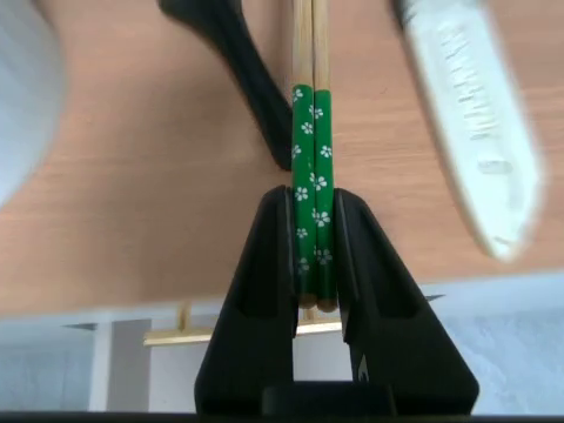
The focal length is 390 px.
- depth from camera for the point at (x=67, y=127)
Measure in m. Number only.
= 0.191
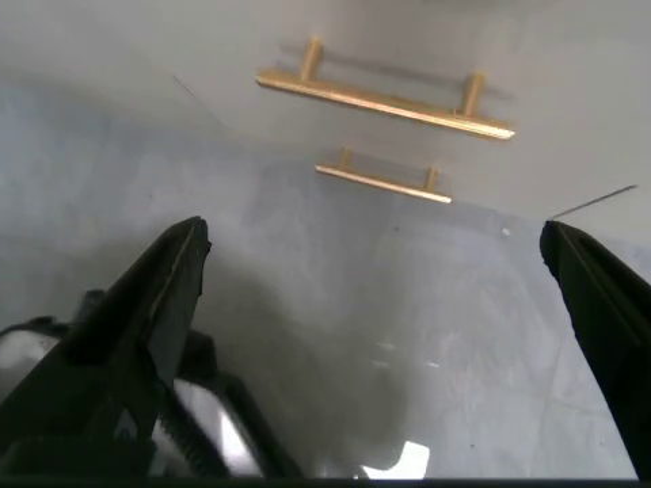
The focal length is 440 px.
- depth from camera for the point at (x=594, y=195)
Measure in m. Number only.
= 0.348
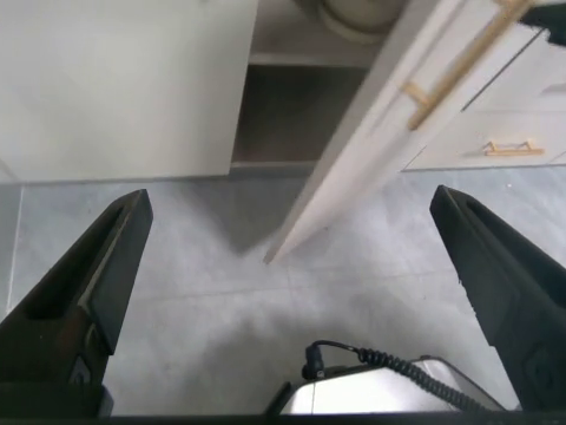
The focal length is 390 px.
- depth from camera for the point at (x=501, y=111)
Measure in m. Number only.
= 0.747
